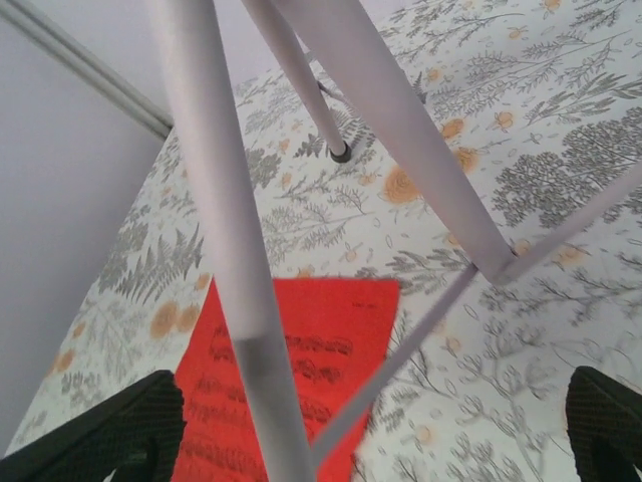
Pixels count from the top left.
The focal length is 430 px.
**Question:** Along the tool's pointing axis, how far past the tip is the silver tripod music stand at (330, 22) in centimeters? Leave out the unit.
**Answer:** 5.7

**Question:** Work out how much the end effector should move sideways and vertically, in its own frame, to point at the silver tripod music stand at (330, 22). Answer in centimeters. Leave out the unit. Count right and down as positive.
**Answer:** (-1.4, -7.6)

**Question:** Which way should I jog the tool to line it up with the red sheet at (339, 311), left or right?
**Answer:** left

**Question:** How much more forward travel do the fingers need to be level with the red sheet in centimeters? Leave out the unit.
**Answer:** 19.9

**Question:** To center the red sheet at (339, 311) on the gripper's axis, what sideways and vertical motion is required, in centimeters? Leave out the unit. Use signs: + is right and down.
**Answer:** (-2.9, 11.2)

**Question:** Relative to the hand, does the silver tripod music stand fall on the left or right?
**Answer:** left

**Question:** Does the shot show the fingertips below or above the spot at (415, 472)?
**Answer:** above

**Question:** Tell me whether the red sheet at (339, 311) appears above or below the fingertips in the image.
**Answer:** above

